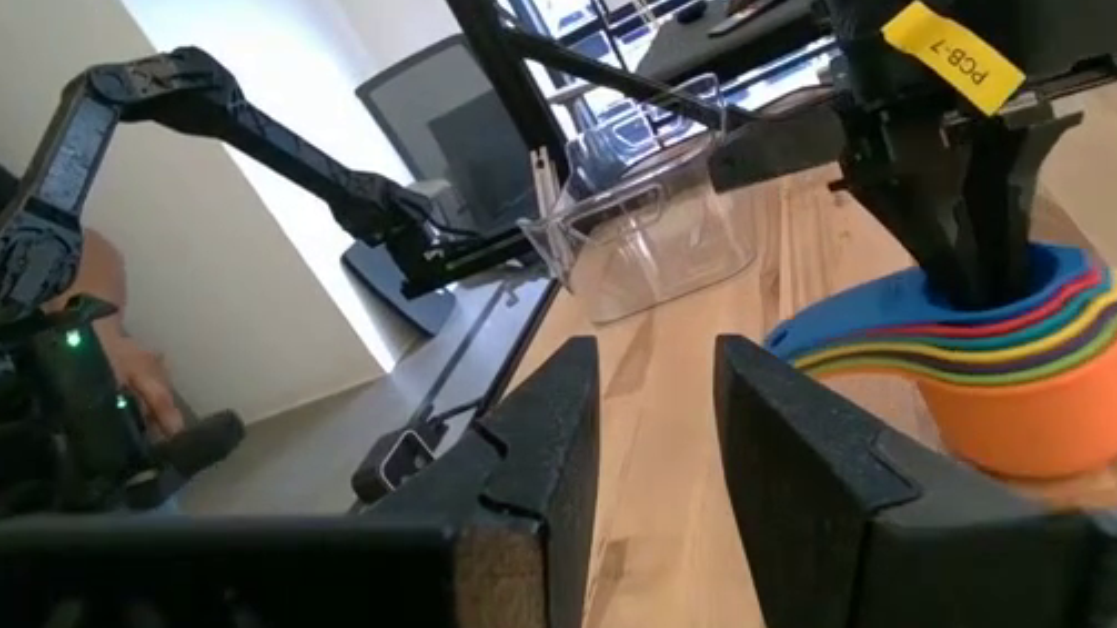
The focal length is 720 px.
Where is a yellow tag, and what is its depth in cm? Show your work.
Position in the image: (947, 56)
Opposite edges: (898, 13), (1010, 97)
Apparent span = √((1010 - 898)² + (97 - 13)²) = 140 px
True span ≈ 4.5 cm
Depth = focal length × true span / apparent span = 720 × 4.5 / 140 = 23.1 cm
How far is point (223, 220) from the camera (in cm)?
306.6
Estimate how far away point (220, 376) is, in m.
3.43
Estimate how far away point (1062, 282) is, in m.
0.26
